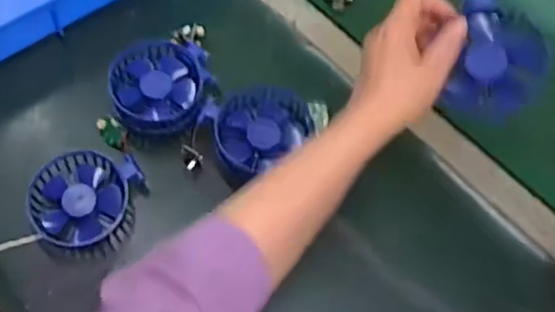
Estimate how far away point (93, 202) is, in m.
0.58
